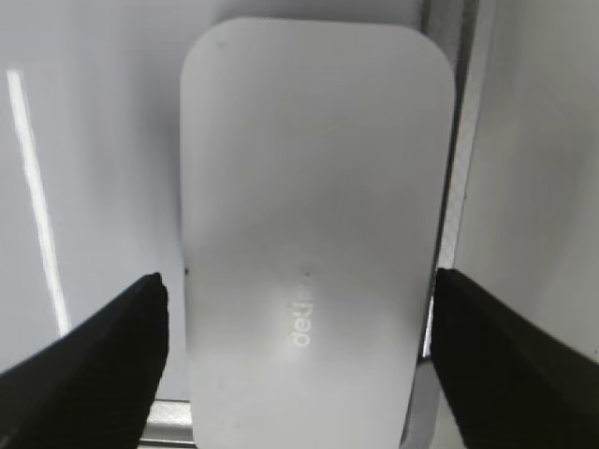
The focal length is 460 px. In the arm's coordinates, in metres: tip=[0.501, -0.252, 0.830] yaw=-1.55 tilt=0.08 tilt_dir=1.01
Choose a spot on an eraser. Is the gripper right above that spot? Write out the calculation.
Eraser: pixel (314, 215)
Spot straight below the gripper: (297, 303)
Error right in the image ~ 0.004 m
Error up in the image ~ 0.025 m
Image right, in the arm's axes = (cos(yaw), sin(yaw)) = (cos(-1.55), sin(-1.55)) = (0.021, -1.000)
Image up, in the arm's axes = (-sin(yaw), cos(yaw)) = (1.000, 0.021)
Move = error right * image right + error up * image up = 0.004 * (0.021, -1.000) + 0.025 * (1.000, 0.021) = (0.025, -0.003) m
New position = tip + move = (0.501, -0.252) + (0.025, -0.003) = (0.526, -0.255) m
Length of the move = sqrt(0.025**2 + (-0.003)**2) = 0.025 m
Lined up (within 0.02 m)? 0.025 >= 0.02, so no
